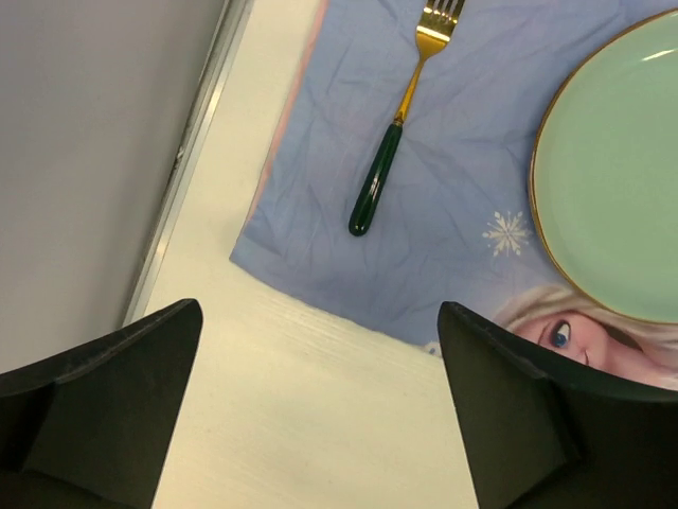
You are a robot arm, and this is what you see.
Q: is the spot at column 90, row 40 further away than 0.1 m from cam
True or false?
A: true
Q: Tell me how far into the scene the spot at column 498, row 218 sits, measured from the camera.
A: approximately 0.295 m
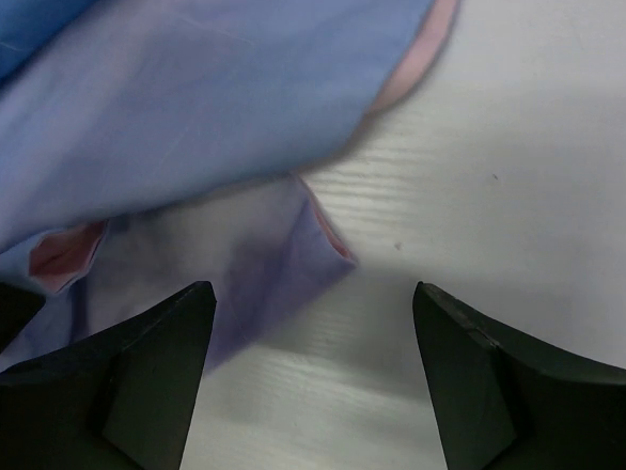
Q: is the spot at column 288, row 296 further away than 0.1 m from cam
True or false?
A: true
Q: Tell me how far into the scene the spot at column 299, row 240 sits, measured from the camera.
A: approximately 0.160 m
